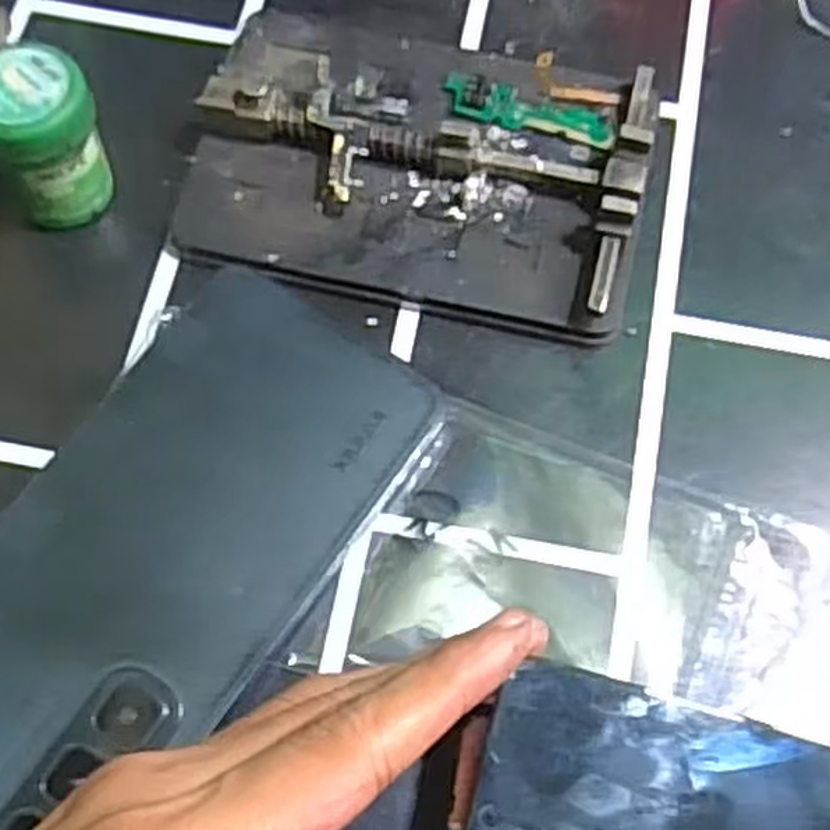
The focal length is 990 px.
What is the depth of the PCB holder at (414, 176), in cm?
28.4
